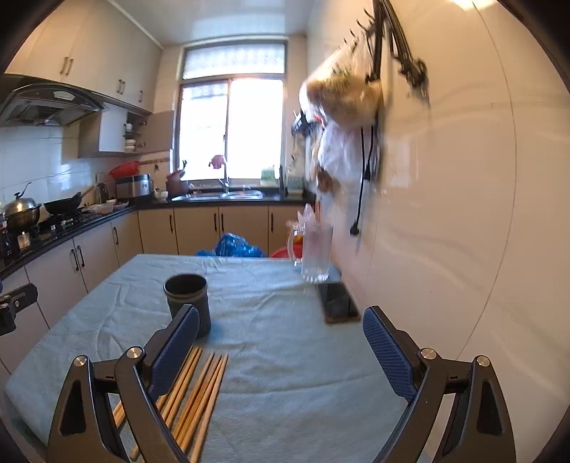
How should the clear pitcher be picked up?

Grip it firmly by its handle and keep it upright as you lift it.

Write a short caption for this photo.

Robot gripper over a kitchen table

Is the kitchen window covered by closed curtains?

No, the window is uncovered and bright light is coming through it.

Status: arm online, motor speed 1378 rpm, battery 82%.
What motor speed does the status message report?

The reported motor speed is 1378 rpm.

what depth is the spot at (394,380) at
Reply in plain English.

Estimated at 2.7 inches.

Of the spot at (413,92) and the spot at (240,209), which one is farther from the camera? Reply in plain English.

I'd go with the spot at (240,209).

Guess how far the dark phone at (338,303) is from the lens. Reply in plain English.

Its depth is about 18.8 inches.

